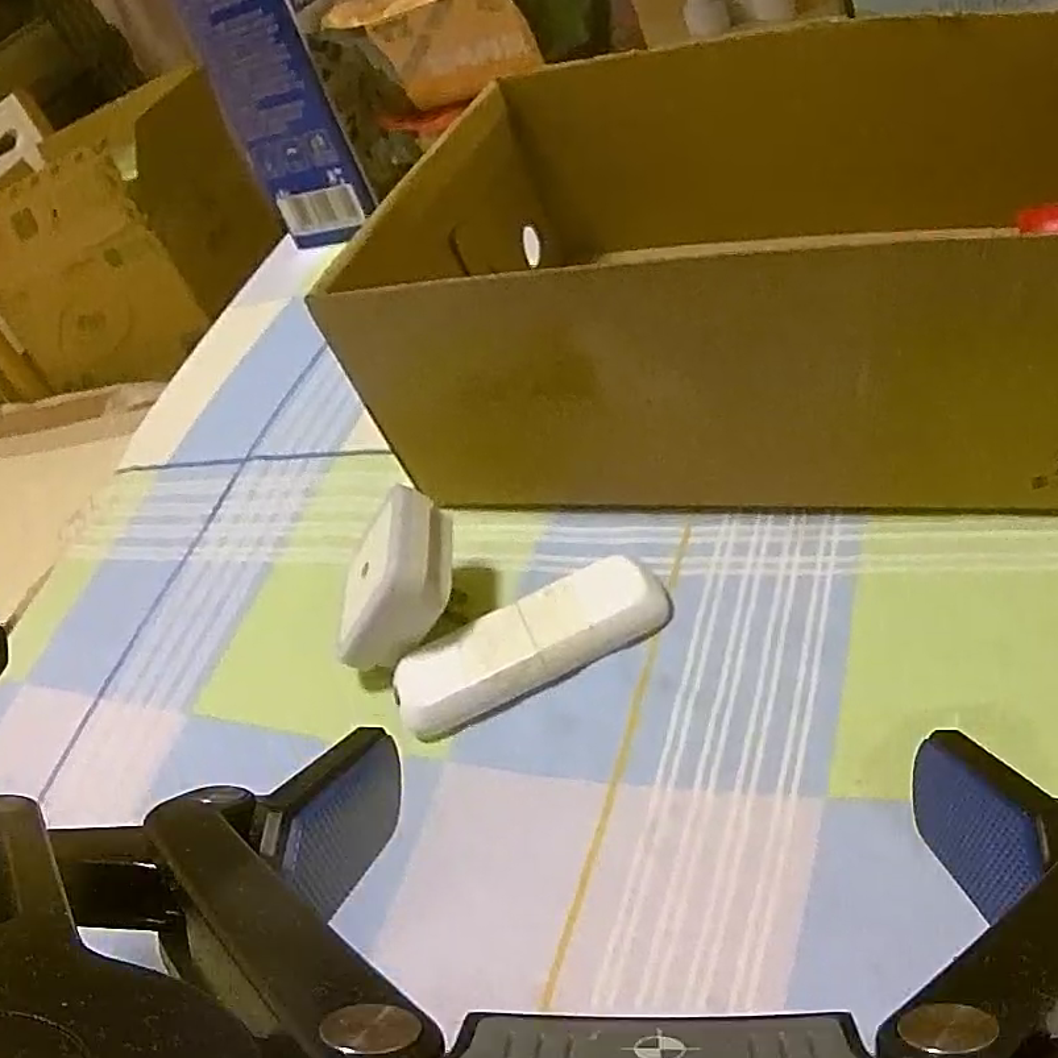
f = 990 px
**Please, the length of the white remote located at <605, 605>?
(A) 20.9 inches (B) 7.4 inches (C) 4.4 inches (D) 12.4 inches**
C

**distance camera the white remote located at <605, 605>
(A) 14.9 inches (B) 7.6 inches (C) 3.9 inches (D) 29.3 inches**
A

